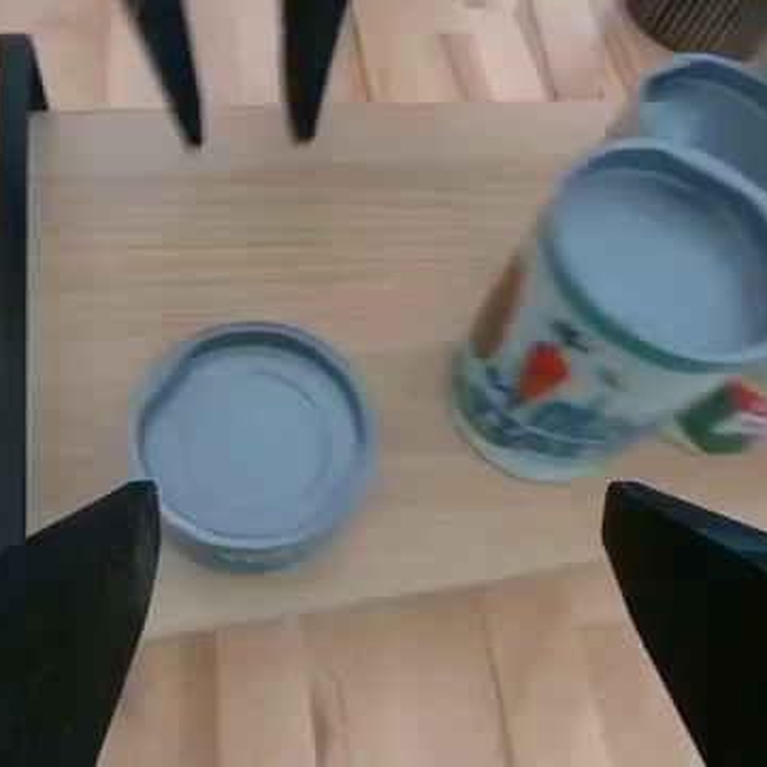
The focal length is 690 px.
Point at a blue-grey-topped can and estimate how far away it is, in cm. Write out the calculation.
Pixel: (250, 414)
Opposite edges: (199, 335), (308, 554)
Apparent size = sqrt((308 - 199)^2 + (554 - 335)^2) = 245 px
Actual size ≈ 6.4 cm
Depth = focal length * actual size / apparent size = 690 * 6.4 / 245 = 18.0 cm
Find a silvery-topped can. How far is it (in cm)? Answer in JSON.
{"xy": [708, 105], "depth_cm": 23.2}
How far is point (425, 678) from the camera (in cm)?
32.8
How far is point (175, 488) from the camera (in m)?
0.171
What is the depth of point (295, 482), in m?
0.176
